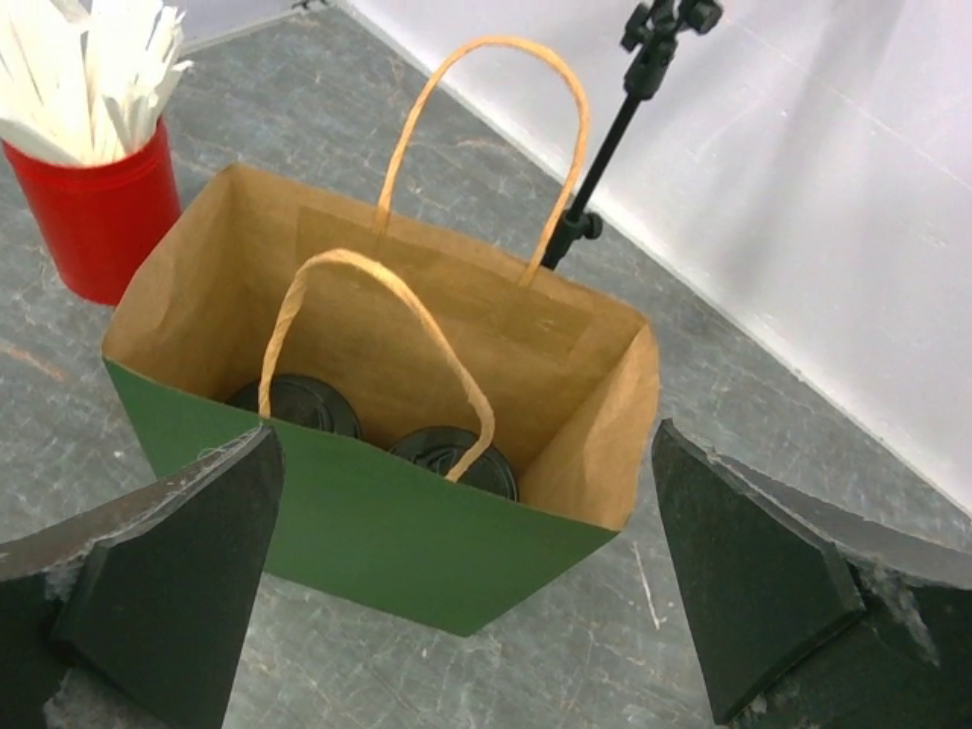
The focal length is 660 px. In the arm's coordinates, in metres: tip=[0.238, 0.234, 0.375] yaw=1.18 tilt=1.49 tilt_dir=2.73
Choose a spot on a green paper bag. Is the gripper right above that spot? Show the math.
Green paper bag: at (435, 550)
Where the gripper would land: (346, 687)
Gap right in the image ≈ 0.027 m
Gap up in the image ≈ 0.038 m
Image right, in the arm's axes = (cos(yaw), sin(yaw)) = (cos(1.18), sin(1.18)) = (0.381, 0.925)
Image up, in the arm's axes = (-sin(yaw), cos(yaw)) = (-0.925, 0.381)
Move = gap right × image right + gap up × image up = 0.027 × (0.381, 0.925) + 0.038 × (-0.925, 0.381) = (-0.025, 0.039) m
New position = tip + move = (0.238, 0.234) + (-0.025, 0.039) = (0.213, 0.273) m
Distance to move = √((-0.025)² + 0.039²) = 0.046 m
Lined up (within 0.02 m)? 0.046 ≥ 0.02, so no
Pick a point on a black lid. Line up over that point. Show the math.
Black lid: at (435, 447)
Where the gripper would land: (346, 687)
Gap right in the image ≈ 0.031 m
Gap up in the image ≈ 0.114 m
Image right, in the arm's axes = (cos(yaw), sin(yaw)) = (cos(1.18), sin(1.18)) = (0.381, 0.925)
Image up, in the arm's axes = (-sin(yaw), cos(yaw)) = (-0.925, 0.381)
Move = gap right × image right + gap up × image up = 0.031 × (0.381, 0.925) + 0.114 × (-0.925, 0.381) = (-0.094, 0.072) m
New position = tip + move = (0.238, 0.234) + (-0.094, 0.072) = (0.144, 0.306) m
Distance to move = √((-0.094)² + 0.072²) = 0.118 m
Lined up already (within 0.02 m)? 0.118 ≥ 0.02, so no
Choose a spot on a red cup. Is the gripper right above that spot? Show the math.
Red cup: at (108, 208)
Where the gripper would land: (346, 687)
Gap right in the image ≈ -0.207 m
Gap up in the image ≈ 0.284 m
Image right, in the arm's axes = (cos(yaw), sin(yaw)) = (cos(1.18), sin(1.18)) = (0.381, 0.925)
Image up, in the arm's axes = (-sin(yaw), cos(yaw)) = (-0.925, 0.381)
Move = gap right × image right + gap up × image up = -0.207 × (0.381, 0.925) + 0.284 × (-0.925, 0.381) = (-0.342, -0.083) m
New position = tip + move = (0.238, 0.234) + (-0.342, -0.083) = (-0.104, 0.151) m
Distance to move = √((-0.342)² + (-0.083)²) = 0.352 m
Lined up (within 0.02 m)? 0.352 ≥ 0.02, so no
